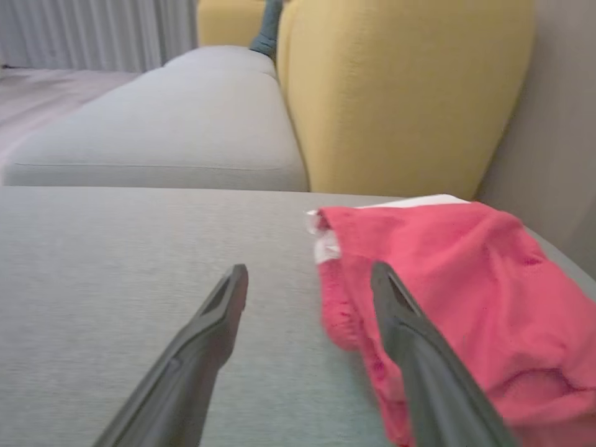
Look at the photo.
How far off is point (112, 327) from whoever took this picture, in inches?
About 7.9 in from the camera.
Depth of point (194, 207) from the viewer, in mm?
352 mm or so.
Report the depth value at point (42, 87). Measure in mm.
I'd say 2493 mm.
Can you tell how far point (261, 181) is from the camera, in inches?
Somewhere near 23.1 in.
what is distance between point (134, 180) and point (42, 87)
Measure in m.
It comes to 2.805 m.
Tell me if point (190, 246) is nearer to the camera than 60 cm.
yes
